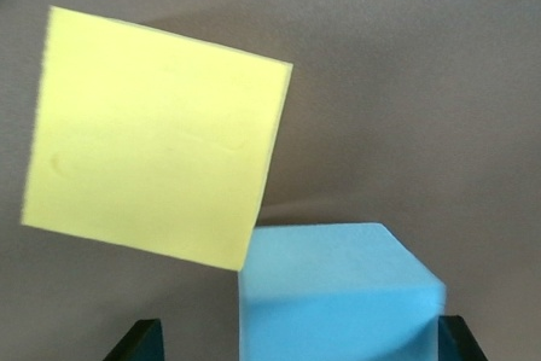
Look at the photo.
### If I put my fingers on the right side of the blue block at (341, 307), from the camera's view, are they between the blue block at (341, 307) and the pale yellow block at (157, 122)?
no

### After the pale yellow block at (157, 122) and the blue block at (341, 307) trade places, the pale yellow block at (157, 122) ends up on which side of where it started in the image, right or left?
right

